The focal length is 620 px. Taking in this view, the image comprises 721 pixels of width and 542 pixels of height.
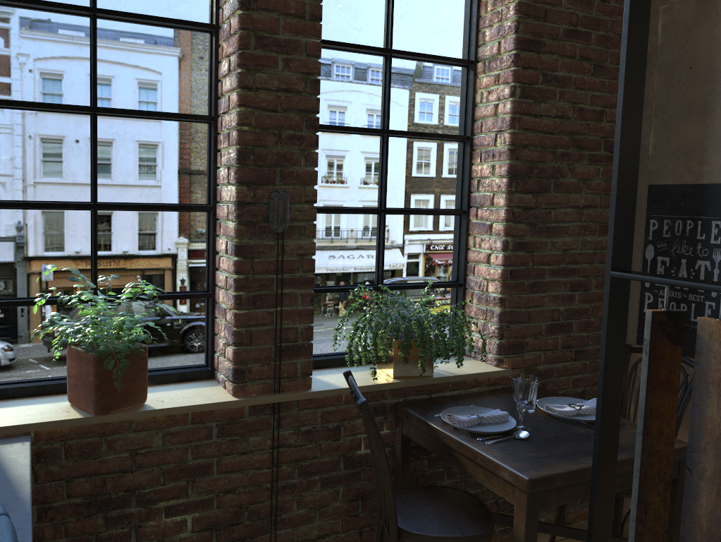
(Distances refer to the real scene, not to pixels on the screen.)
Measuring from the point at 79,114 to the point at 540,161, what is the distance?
1.91m

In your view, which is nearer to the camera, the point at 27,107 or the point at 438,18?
the point at 27,107

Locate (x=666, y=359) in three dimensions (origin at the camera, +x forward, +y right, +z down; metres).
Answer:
(1.06, 0.49, 0.14)

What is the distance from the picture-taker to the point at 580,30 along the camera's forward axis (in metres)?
2.82

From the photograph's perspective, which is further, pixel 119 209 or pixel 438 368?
pixel 438 368

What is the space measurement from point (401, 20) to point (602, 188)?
1.21m

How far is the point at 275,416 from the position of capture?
232 cm

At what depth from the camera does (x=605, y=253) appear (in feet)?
10.0

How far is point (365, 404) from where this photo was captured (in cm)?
199

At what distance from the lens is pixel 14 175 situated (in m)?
2.04

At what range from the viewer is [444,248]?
2962 millimetres

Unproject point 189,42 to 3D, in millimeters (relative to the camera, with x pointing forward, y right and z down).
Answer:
(2279, -645, -863)

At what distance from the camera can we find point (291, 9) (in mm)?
2159

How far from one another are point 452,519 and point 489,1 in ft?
7.04

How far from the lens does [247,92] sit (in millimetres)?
2116

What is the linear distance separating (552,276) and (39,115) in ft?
7.31

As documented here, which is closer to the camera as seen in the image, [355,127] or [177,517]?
[177,517]

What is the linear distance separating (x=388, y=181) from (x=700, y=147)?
1.36 meters

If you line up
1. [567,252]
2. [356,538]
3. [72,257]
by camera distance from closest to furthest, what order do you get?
[72,257] → [356,538] → [567,252]

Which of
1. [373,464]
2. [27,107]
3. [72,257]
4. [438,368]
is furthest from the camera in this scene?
[438,368]

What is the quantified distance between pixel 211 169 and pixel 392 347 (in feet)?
3.36

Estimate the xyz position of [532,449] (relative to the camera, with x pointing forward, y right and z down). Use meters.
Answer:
(2.15, 0.57, 0.59)

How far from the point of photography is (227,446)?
2231 millimetres
